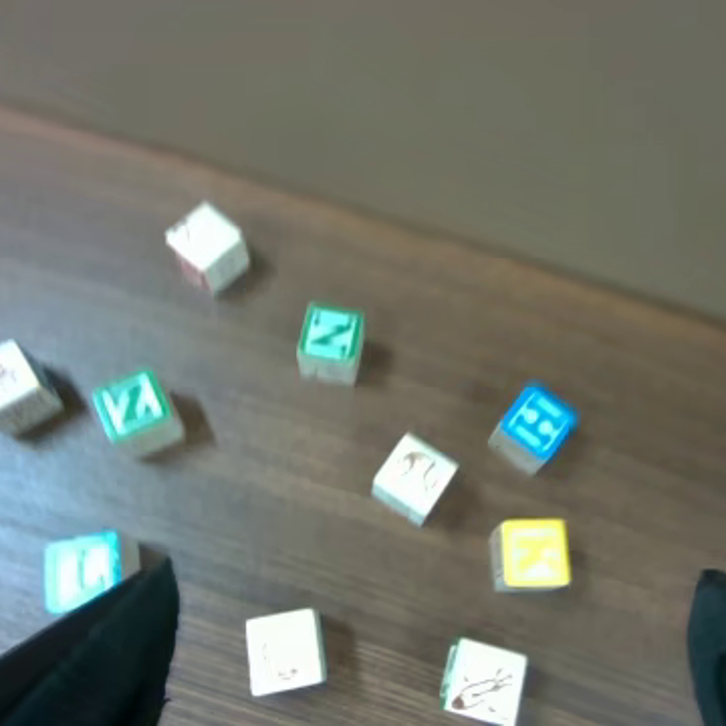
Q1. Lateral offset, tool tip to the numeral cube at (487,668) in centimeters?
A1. 2.2 to the right

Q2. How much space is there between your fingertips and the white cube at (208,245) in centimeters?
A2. 30.3

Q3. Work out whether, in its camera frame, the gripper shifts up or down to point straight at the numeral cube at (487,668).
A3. down

